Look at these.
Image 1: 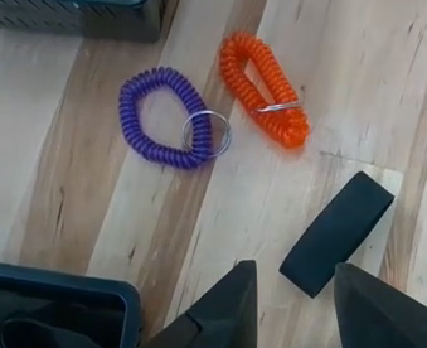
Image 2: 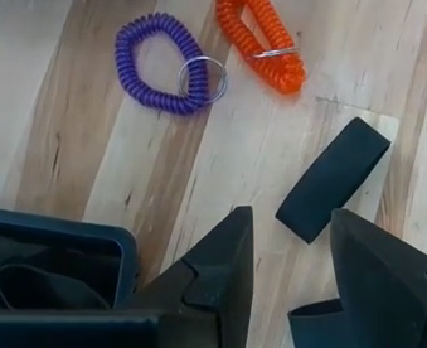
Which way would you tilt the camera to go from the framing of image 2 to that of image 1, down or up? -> up
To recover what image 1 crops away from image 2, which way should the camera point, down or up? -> down
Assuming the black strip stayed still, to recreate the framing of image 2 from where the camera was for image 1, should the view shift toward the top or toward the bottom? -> toward the bottom
